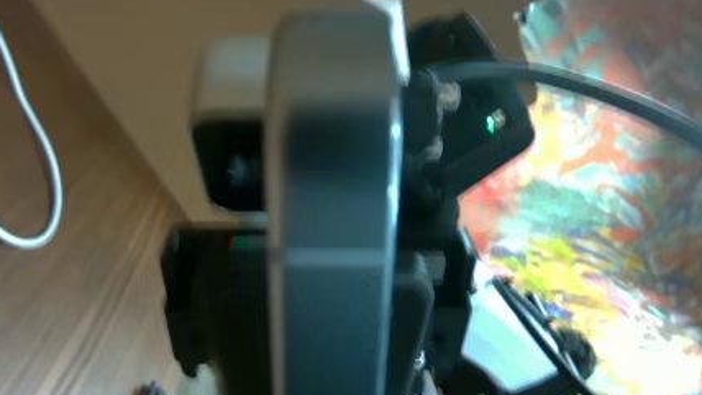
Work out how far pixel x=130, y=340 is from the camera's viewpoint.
66.6cm
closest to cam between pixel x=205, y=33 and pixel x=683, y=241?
pixel x=205, y=33
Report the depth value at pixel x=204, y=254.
15.8cm
